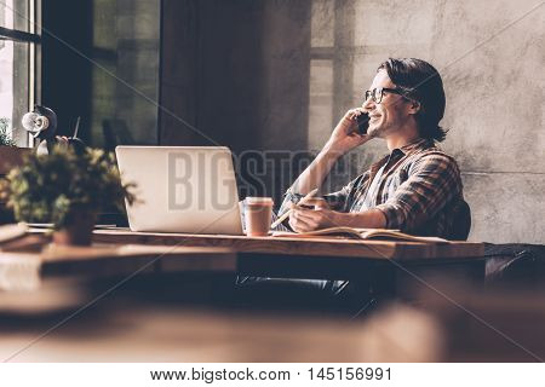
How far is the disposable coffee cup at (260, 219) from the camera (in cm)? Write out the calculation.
Endpoints: (258, 197), (258, 236)
True size ≈ 11.0 cm
Size in the image = 236 - 197 = 39 px
Focal length ≈ 1360 px
Distance = focal length · true size / size in the image = 1360 · 11.0 / 39 = 383.6 cm
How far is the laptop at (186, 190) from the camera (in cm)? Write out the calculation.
Endpoints: (122, 180), (236, 180)
True size ≈ 31.2 cm
Size in the image = 236 - 122 = 114 px
Distance = focal length · true size / size in the image = 1360 · 31.2 / 114 = 372.2 cm
